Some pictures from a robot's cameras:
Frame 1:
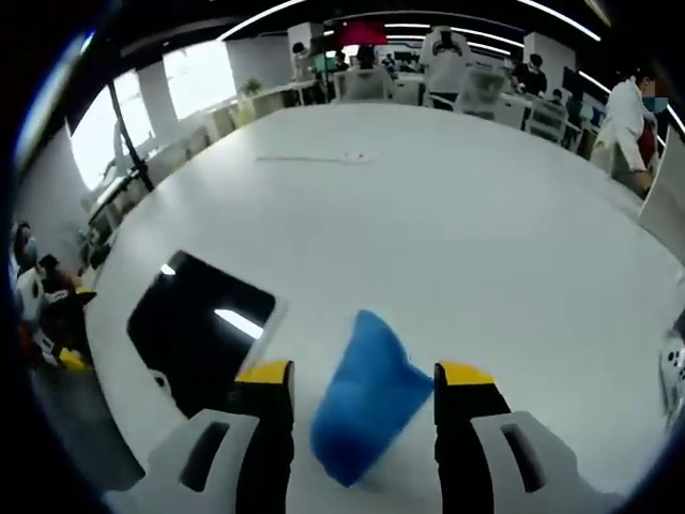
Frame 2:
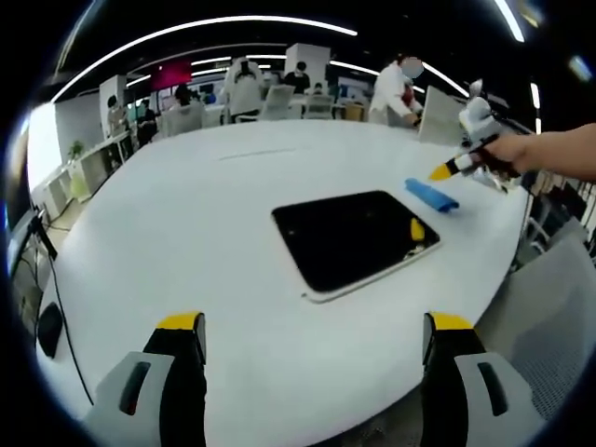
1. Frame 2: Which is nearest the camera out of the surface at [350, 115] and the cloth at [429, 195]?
the cloth at [429, 195]
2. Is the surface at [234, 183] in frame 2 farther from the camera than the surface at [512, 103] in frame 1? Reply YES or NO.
NO
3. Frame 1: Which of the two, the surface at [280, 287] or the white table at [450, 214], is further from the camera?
the white table at [450, 214]
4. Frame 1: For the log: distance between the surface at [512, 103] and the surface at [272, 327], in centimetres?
approximately 283.2 cm
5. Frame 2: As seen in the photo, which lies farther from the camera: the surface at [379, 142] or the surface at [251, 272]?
the surface at [379, 142]
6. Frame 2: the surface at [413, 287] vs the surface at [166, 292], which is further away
the surface at [413, 287]
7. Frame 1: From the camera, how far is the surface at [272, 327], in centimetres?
approximately 19.5 cm
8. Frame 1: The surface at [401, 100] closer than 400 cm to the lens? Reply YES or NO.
YES
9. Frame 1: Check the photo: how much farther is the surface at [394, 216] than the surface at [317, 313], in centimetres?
approximately 7.8 cm
